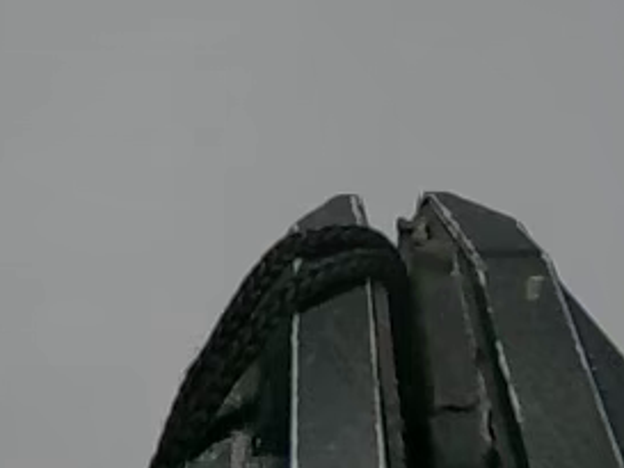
The depth of pixel (538, 350) is 0.071 metres.
As the crow flies, pixel (538, 350) to pixel (284, 455) is 0.021 metres.
Seen from the camera, pixel (291, 334) lies at a depth of 0.072 metres.
The distance from the camera to pixel (405, 334) is 0.076 metres.
The depth of pixel (284, 455) is 0.065 metres.
